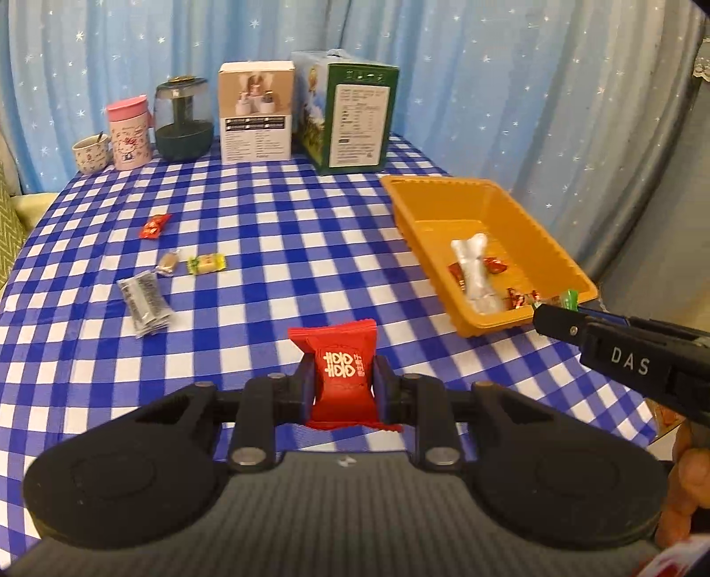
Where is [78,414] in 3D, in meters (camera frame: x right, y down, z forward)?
(-0.246, 0.124, 0.212)

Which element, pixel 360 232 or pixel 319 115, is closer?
pixel 360 232

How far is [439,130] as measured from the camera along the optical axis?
85.2 centimetres

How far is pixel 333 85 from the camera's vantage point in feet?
1.473

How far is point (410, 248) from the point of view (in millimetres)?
434

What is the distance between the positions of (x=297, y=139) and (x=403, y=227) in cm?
36.3

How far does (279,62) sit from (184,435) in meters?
0.636

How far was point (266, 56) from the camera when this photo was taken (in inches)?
27.48

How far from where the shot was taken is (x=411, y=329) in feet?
1.117

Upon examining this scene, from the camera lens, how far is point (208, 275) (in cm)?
36.2

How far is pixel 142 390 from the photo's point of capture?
248mm

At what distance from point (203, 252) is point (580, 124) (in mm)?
1069

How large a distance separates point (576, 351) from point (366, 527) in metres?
0.409

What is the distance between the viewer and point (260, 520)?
0.043m

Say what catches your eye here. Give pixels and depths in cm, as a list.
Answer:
- blue-and-white checked table (275, 249): 40.6 cm
- yellow-and-green sweet (207, 264): 35.9 cm
- red-wrapped sweet (155, 225): 38.6 cm

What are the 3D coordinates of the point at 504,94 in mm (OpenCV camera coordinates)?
(443, -520, 744)

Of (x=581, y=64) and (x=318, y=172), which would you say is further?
(x=581, y=64)

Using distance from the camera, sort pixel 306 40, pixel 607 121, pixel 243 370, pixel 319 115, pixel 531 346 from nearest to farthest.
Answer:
pixel 243 370, pixel 531 346, pixel 319 115, pixel 306 40, pixel 607 121
